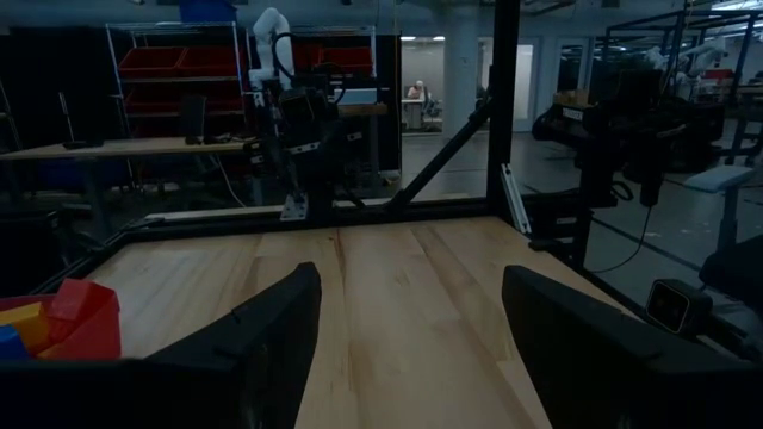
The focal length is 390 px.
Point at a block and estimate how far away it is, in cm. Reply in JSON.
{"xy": [25, 317], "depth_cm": 35.5}
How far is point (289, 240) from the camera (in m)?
0.708
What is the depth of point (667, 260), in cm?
240.5
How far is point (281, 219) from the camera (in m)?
0.764
